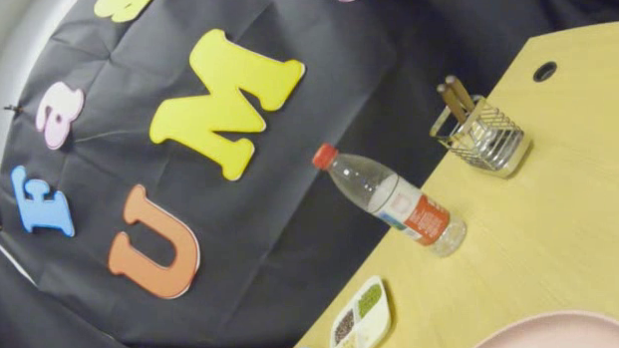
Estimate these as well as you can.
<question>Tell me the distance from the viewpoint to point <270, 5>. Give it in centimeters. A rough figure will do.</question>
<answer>About 72 centimeters.</answer>
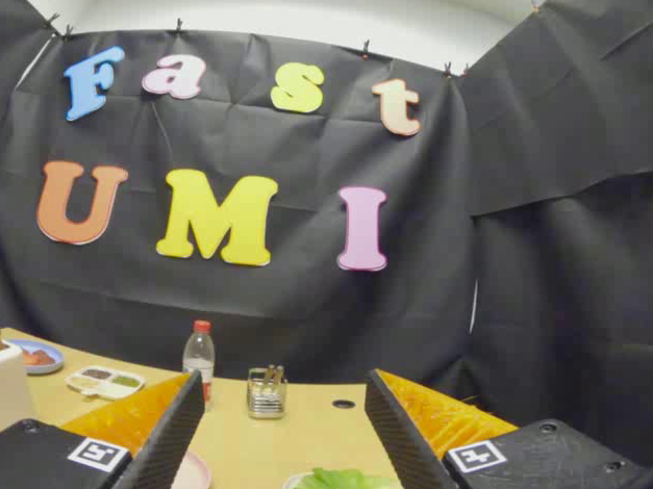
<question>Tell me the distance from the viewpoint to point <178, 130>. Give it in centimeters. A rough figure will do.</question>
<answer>About 96 centimeters.</answer>
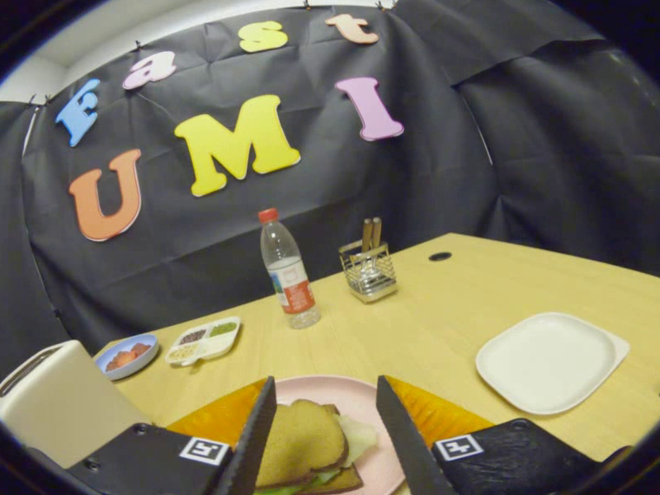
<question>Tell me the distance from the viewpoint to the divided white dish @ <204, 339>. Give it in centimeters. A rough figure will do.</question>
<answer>About 46 centimeters.</answer>
